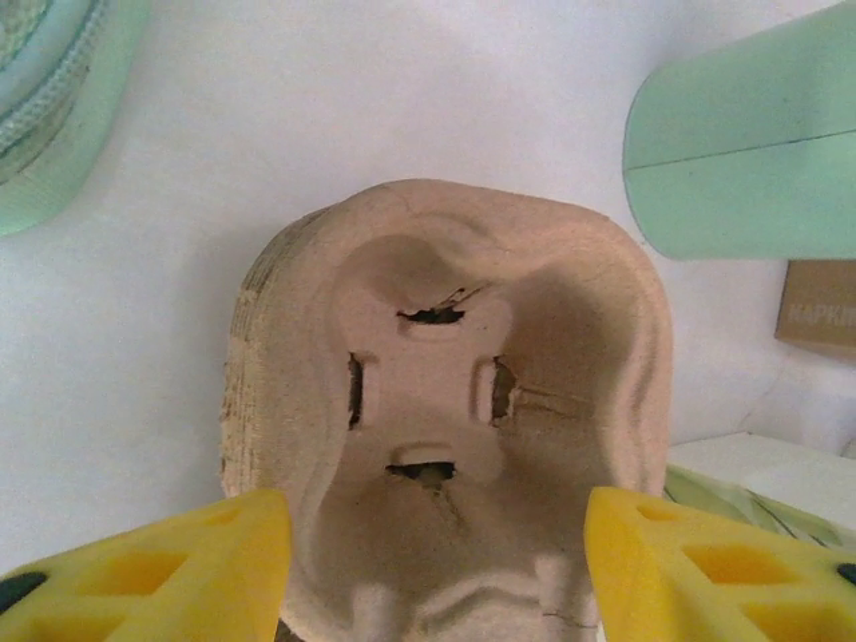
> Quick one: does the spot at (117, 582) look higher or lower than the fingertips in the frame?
Lower.
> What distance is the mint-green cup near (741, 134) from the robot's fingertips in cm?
Around 20.3 cm.
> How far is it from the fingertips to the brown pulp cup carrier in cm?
Around 8.1 cm.
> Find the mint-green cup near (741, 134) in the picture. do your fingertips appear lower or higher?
Lower.
